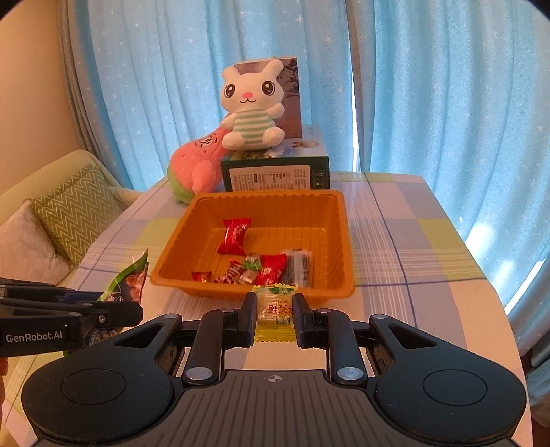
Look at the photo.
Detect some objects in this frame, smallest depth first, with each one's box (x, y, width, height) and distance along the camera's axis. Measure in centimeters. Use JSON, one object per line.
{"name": "clear plastic packet", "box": [281, 249, 31, 40], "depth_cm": 36.4}
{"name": "red candy packet", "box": [255, 254, 32, 31], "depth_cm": 36.7}
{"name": "clear plastic packet", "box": [238, 270, 21, 15], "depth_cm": 37.5}
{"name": "red candy packet", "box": [214, 260, 30, 24], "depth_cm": 38.3}
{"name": "red candy packet", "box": [191, 271, 21, 11], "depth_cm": 38.5}
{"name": "white plush toy", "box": [221, 58, 63, 92], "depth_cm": 42.1}
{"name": "red candy packet", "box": [218, 218, 33, 38], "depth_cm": 43.0}
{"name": "green cardboard box", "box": [221, 126, 109, 66], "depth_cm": 44.8}
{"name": "orange plastic basket", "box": [151, 190, 204, 111], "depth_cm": 45.6}
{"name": "pink plush toy", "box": [167, 127, 63, 77], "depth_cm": 54.1}
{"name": "blue curtain", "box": [76, 0, 277, 190], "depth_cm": 75.6}
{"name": "green patterned pillow", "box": [32, 165, 90, 100], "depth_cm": 90.5}

